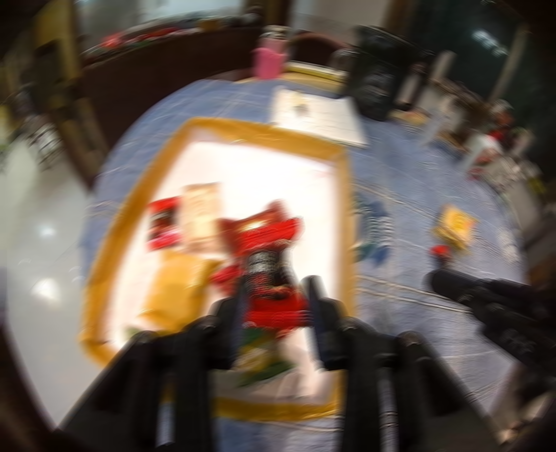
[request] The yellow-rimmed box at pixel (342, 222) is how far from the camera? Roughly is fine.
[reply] 24 centimeters
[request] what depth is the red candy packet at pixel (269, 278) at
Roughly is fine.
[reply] 11 centimeters
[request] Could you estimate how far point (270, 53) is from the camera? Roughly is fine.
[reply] 46 centimeters
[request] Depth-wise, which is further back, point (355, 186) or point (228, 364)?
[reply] point (355, 186)
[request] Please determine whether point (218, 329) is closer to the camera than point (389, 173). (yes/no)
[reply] yes
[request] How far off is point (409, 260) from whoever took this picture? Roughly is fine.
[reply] 25 centimeters
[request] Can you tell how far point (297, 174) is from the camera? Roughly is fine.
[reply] 29 centimeters
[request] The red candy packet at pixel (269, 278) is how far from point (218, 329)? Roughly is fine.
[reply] 4 centimeters
